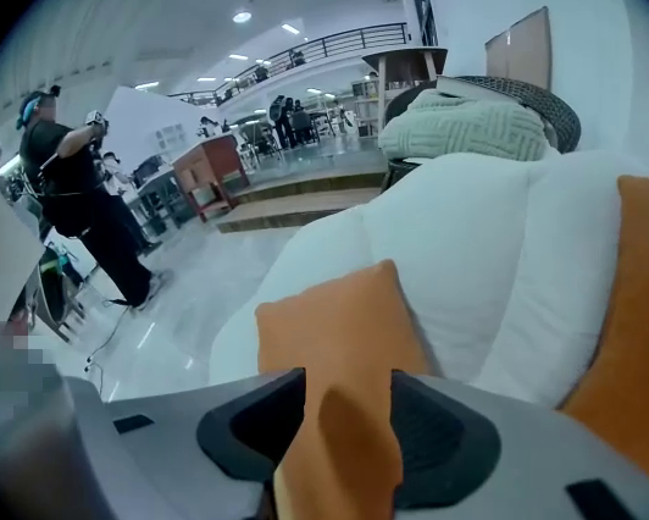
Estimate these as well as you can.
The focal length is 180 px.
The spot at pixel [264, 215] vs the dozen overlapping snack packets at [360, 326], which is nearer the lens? not in this picture
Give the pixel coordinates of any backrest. [492, 241]
